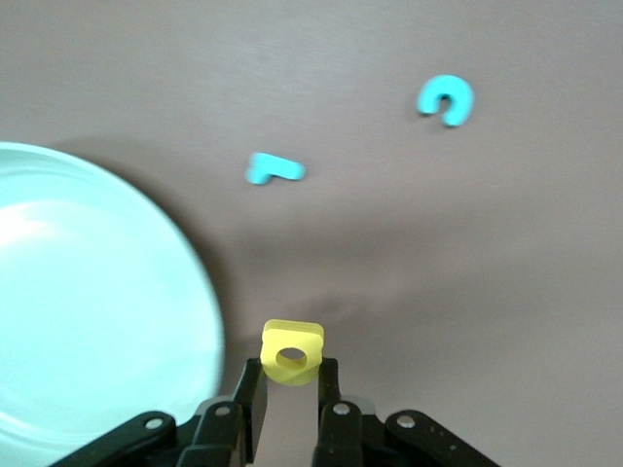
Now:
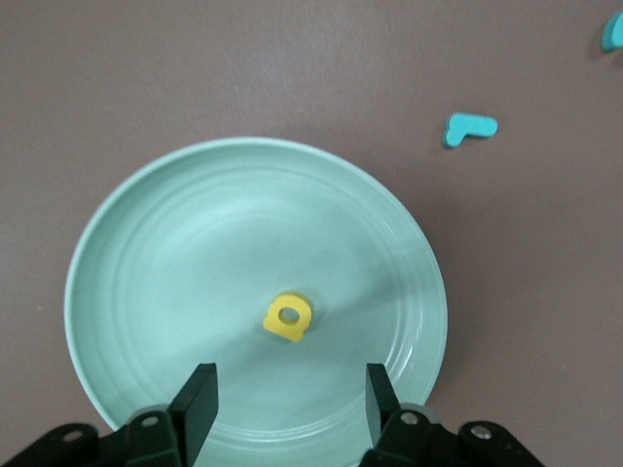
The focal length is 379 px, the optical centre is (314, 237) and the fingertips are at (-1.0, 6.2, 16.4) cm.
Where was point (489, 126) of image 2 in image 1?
[293, 170]
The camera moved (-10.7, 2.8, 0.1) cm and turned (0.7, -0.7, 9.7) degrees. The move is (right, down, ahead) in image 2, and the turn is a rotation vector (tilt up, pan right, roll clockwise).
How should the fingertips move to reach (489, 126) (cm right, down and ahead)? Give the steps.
Match in image 1: (293, 170)
Lens distortion: small
Without the rotation = (293, 170) rotated by (-0.7, 0.7, -9.7) degrees = (287, 179)
Shift in x = 287 - 489 = -202 px
Pixels from centre = 287 - 314 = -27 px
Depth = (focal length * move right - pixels from centre * move ahead) / shift = (379 * (-10.7) - (-27) * 0.1) / (-202) = (-4055.3 - (-2.7)) / (-202) = -4052.6 / (-202) = 20.1 cm
Right of the camera: about 9.4 cm
Down from the camera: about -6.0 cm
From the fingertips = (right, down, depth) - fingertips = (9.4, -6.0, 20.1) - (-1.0, 6.2, 16.4) = (10.4, -12.2, 3.7) cm
Is that point where the fingertips would close? no
